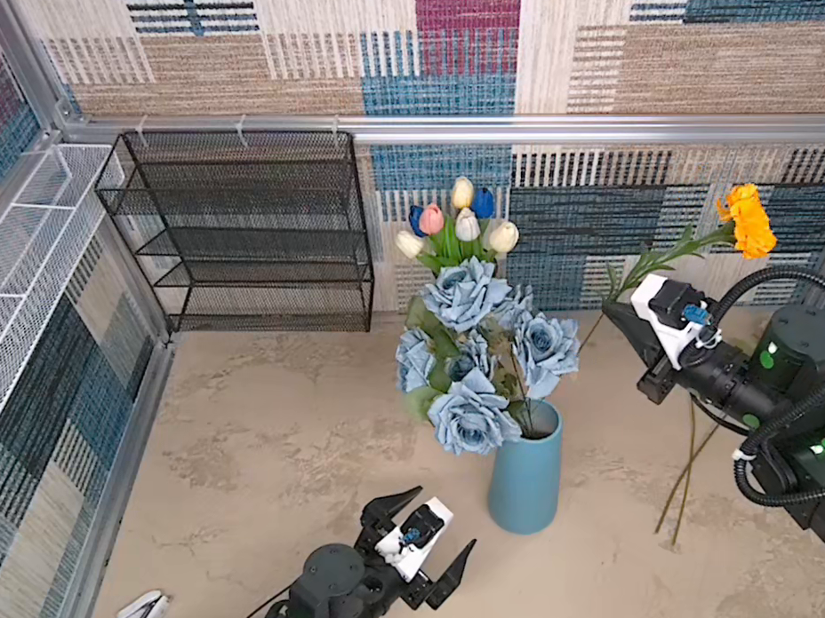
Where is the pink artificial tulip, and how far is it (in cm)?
(431, 221), 93.2 cm
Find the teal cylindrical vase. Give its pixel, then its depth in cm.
(525, 472), 83.7 cm
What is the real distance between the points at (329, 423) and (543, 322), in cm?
48.8
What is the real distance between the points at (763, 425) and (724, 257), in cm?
69.7
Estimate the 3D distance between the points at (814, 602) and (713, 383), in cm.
47.3
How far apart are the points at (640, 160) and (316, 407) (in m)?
0.650
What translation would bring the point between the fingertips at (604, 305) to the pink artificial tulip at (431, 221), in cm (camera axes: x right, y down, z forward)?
-19.0, -14.3, 23.3
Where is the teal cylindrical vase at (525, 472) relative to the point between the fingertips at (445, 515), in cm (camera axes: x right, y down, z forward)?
9.9, -4.8, 2.6
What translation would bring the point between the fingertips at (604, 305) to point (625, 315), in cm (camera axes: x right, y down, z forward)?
1.4, 1.3, -3.0
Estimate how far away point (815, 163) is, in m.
1.066
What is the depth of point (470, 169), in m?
1.059
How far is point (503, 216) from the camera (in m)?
1.129
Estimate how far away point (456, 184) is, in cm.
97.1
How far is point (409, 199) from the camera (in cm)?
109.8
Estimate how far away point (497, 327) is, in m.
0.758
